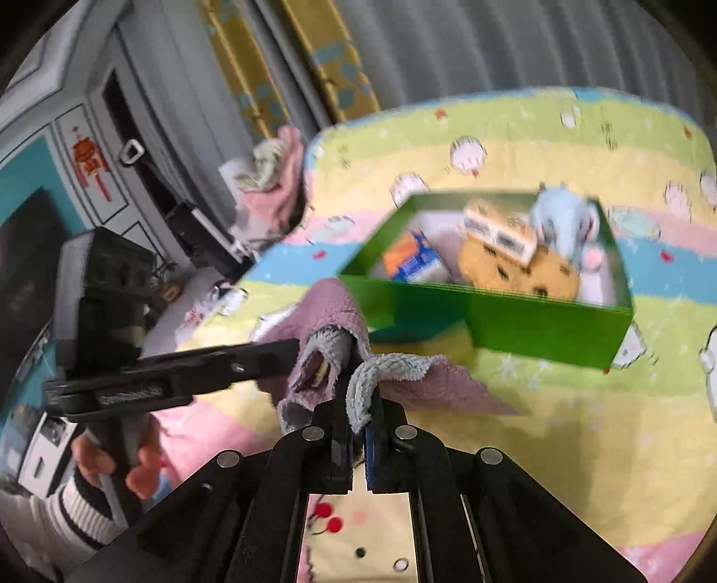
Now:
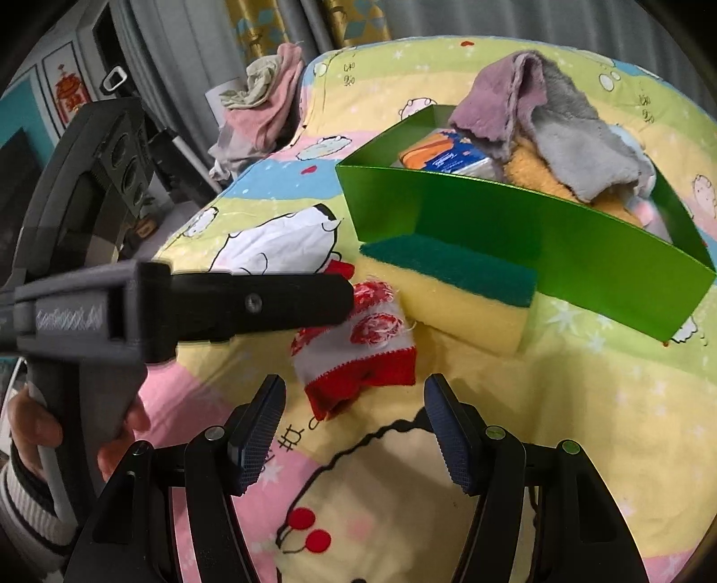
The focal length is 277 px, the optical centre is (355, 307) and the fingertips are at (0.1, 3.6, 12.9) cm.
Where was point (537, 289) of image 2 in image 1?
[487, 348]
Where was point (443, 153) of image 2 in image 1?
[411, 259]
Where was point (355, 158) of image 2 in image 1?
[352, 260]
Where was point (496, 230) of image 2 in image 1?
[448, 315]
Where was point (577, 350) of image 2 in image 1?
[515, 390]
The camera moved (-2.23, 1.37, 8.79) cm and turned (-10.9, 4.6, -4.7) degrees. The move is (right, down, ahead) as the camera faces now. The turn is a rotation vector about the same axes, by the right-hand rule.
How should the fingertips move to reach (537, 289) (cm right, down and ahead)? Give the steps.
Match in image 1: (487, 348)
Lens distortion: too large to triangulate
Depth by eye ≈ 15.7 cm
Right of the camera ≈ 12.2 cm
Down from the camera ≈ -1.2 cm
From the fingertips = (right, down, depth) − fingertips = (12.2, -1.2, 15.7) − (0.1, 3.6, 12.9) = (12.1, -4.8, 2.8) cm
Would the fingertips close on that exact spot? no
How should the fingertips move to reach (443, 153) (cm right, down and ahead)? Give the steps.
Match in image 1: (411, 259)
Lens distortion: too large to triangulate
Depth by eye ≈ 16.2 cm
Right of the camera ≈ 6.0 cm
Down from the camera ≈ -10.6 cm
From the fingertips = (right, down, depth) − fingertips = (6.0, -10.6, 16.2) − (0.1, 3.6, 12.9) = (5.9, -14.2, 3.3) cm
Would the fingertips close on that exact spot? no
